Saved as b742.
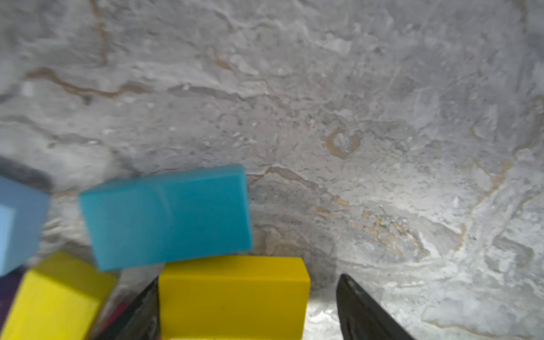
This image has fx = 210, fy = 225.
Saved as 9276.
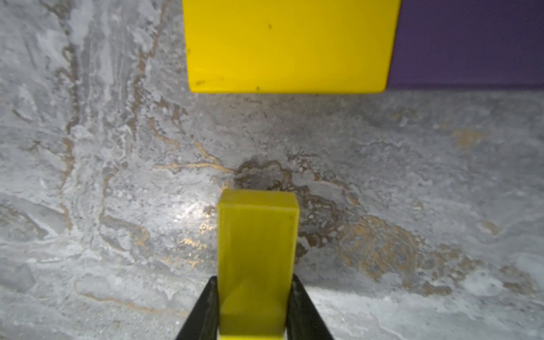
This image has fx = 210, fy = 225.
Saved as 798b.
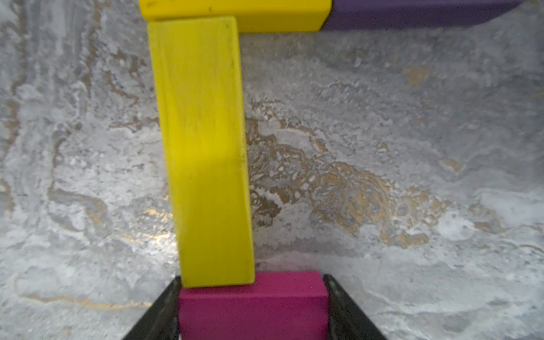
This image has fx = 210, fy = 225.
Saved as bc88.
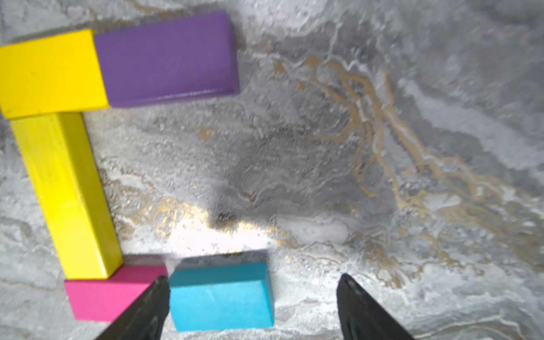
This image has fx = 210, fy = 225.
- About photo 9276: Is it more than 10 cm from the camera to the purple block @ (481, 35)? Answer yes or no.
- no
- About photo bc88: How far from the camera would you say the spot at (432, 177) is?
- It's about 11.1 cm away.
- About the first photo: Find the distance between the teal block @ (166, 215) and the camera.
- Maybe 7.4 cm.
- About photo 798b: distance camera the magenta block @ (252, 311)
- The camera is 8.2 cm from the magenta block @ (252, 311).
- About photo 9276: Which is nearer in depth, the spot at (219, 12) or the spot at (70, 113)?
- The spot at (219, 12) is closer.
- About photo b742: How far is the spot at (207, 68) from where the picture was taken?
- It's roughly 8.0 cm from the lens.
